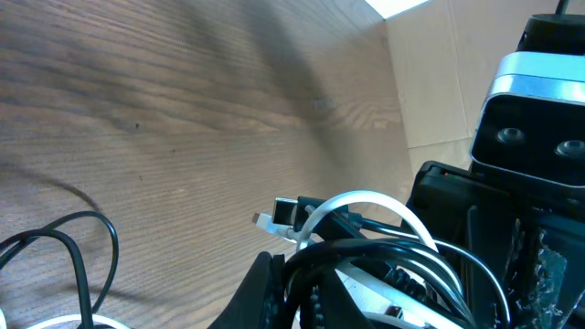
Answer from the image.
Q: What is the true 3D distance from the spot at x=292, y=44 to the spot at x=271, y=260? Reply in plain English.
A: Going straight from the spot at x=292, y=44 to the spot at x=271, y=260 covers 43.1 cm.
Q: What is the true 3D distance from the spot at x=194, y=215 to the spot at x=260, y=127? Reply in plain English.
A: Going straight from the spot at x=194, y=215 to the spot at x=260, y=127 covers 14.1 cm.
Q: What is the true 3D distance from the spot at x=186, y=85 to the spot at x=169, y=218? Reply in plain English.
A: Going straight from the spot at x=186, y=85 to the spot at x=169, y=218 covers 12.7 cm.
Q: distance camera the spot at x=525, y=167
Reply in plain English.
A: The camera sees the spot at x=525, y=167 at a depth of 11.7 cm.
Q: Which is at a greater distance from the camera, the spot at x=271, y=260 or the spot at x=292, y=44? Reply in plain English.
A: From the camera's viewpoint, the farther of the spot at x=271, y=260 and the spot at x=292, y=44 is the spot at x=292, y=44.
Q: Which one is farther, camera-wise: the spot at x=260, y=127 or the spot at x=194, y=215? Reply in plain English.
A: For the spot at x=260, y=127 versus the spot at x=194, y=215, the deeper object is the spot at x=260, y=127.
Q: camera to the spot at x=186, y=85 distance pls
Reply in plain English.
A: The distance between the lens and the spot at x=186, y=85 is 28.6 cm.
